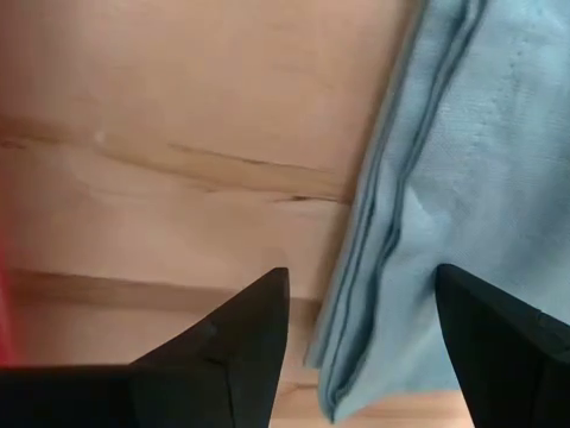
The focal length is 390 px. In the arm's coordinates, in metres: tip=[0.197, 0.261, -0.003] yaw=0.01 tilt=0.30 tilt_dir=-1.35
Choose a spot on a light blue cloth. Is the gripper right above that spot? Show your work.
Light blue cloth: pixel (527, 186)
Going straight down, the gripper lands at: (362, 279)
Error right in the picture ≈ 0.044 m
Error up in the picture ≈ 0.025 m
Picture right, in the arm's axes = (cos(yaw), sin(yaw)) = (cos(0.01), sin(0.01)) = (1.000, 0.010)
Picture up, in the arm's axes = (-sin(yaw), cos(yaw)) = (-0.010, 1.000)
Move = error right · picture right + error up · picture up = 0.044 · (1.000, 0.010) + 0.025 · (-0.010, 1.000) = (0.044, 0.025) m
New position = tip + move = (0.197, 0.261) + (0.044, 0.025) = (0.241, 0.286) m
Length of the move = √(0.044² + 0.025²) = 0.051 m
Lined up (within 0.02 m)? 0.051 ≥ 0.02, so no
